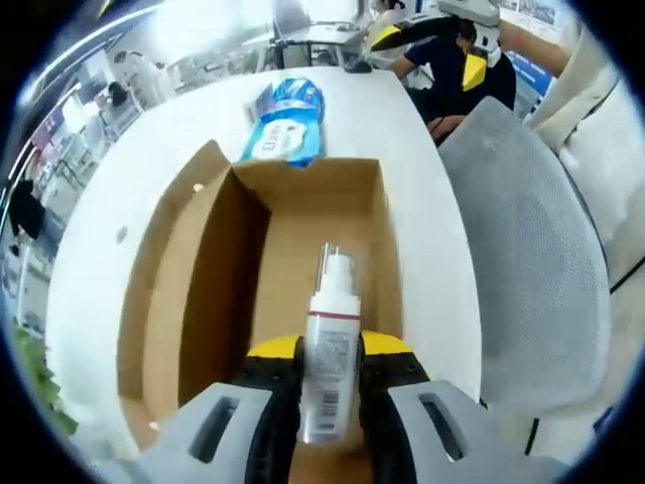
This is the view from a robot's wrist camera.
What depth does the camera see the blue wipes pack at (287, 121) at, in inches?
The depth is 12.6 in.

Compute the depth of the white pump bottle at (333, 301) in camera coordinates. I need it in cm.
Estimated at 10.6 cm.

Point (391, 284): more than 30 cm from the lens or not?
no

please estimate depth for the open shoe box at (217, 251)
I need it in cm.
17.6 cm, roughly.

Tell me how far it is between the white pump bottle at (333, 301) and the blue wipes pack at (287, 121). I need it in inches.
~12.8 in

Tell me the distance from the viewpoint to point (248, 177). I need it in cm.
The camera is 20.9 cm from point (248, 177).

